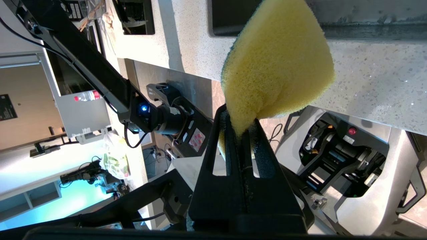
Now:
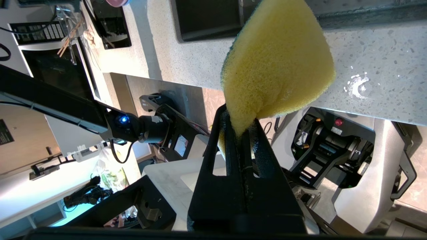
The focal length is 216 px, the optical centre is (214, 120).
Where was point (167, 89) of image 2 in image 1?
[175, 80]
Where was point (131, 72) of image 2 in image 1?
[150, 60]
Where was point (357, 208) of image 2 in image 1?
[360, 218]
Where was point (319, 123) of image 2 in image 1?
[330, 130]
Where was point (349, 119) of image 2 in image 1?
[363, 129]
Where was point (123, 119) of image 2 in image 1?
[143, 108]
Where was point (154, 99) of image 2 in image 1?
[161, 89]
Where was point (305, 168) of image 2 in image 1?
[312, 174]
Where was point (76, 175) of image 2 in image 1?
[77, 156]
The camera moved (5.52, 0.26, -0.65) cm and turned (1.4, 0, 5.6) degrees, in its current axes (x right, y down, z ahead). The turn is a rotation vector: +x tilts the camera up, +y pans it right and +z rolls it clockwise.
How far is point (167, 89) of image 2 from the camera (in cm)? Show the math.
Match in image 1: (175, 80)
Lens distortion: small
Without the rotation = (175, 80) rotated by (-1.4, 0, -5.6) degrees = (172, 89)
Parallax in x = 172 - 167 = 5 px, too small to triangulate
Estimated depth ≈ 252.8 cm
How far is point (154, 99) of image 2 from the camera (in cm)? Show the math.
Match in image 1: (161, 89)
Lens distortion: small
Without the rotation = (161, 89) rotated by (-1.4, 0, -5.6) degrees = (159, 100)
Parallax in x = 159 - 154 = 5 px, too small to triangulate
Estimated depth ≈ 249.1 cm
